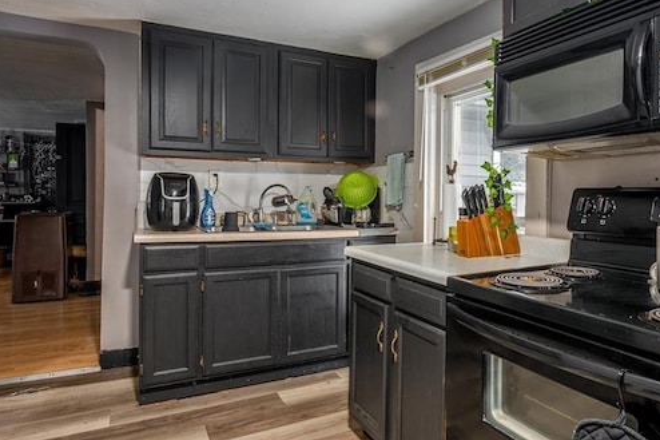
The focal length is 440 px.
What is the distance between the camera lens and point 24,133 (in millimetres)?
7902

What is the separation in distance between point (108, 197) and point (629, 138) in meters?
2.97

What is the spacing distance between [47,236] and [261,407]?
3.83m

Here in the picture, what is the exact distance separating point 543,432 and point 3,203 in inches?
342

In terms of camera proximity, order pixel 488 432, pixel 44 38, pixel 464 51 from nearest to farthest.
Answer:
pixel 488 432 < pixel 464 51 < pixel 44 38

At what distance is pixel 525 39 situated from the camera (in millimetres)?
1534

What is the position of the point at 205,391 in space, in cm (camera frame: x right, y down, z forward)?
(-73, 101, 268)

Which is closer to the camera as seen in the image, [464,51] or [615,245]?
[615,245]

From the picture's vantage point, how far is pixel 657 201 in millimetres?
1334

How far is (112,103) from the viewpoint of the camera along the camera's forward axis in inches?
120

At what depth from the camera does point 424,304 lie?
158 centimetres

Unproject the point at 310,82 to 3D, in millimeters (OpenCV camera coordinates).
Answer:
(-140, -1028, 3283)

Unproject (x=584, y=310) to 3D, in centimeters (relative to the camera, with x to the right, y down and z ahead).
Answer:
(60, 21, 100)

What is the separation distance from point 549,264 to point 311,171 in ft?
7.45

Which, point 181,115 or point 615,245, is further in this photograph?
point 181,115

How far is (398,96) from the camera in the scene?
125 inches

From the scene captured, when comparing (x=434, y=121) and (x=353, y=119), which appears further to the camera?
(x=353, y=119)

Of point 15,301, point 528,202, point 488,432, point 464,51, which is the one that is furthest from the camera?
point 15,301

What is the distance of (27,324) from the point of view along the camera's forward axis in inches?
162

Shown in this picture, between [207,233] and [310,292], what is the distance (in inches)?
29.3

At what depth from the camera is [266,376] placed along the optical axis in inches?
111

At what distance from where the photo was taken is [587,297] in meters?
1.13

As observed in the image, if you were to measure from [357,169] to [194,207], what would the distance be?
1416mm
